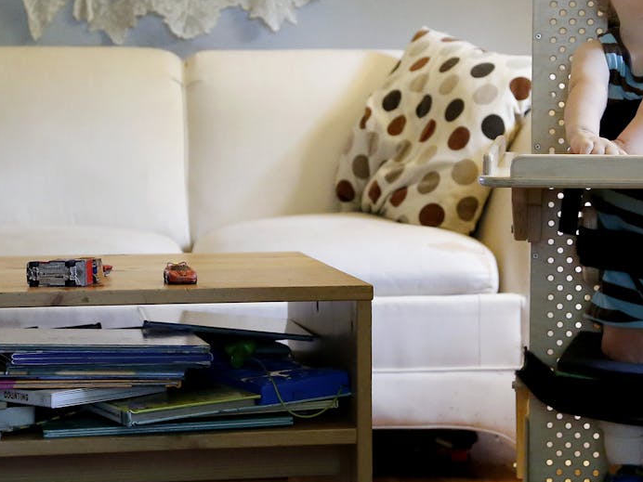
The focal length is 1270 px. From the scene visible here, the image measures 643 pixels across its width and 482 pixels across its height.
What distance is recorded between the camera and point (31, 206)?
2.77 meters

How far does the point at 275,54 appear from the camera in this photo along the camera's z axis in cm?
298

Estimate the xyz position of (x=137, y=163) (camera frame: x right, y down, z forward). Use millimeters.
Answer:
(-401, -168, 2799)

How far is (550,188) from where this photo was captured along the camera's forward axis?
154 cm

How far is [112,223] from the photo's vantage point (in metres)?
2.76

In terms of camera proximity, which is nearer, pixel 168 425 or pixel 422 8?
pixel 168 425

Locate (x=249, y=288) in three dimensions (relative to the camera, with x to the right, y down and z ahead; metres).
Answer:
(-0.08, 0.05, 1.47)

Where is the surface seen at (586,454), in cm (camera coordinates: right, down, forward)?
(36, 29, 169)

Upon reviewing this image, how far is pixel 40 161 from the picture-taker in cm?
278

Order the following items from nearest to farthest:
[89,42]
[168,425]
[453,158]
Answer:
[168,425] → [453,158] → [89,42]

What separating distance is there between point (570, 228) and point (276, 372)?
430 millimetres

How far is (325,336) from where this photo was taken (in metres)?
1.70

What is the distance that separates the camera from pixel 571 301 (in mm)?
1697

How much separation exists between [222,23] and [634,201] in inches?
68.3

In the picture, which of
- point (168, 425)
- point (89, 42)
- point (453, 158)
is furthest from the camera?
point (89, 42)

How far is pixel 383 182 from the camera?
8.67ft

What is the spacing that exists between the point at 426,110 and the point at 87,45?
0.89 metres

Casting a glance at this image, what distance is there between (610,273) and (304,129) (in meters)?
1.38

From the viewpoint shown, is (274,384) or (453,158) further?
(453,158)

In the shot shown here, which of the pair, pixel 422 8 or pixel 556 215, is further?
pixel 422 8

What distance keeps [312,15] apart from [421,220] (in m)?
0.80

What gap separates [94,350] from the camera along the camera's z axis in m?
1.50

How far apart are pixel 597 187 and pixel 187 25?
6.12ft
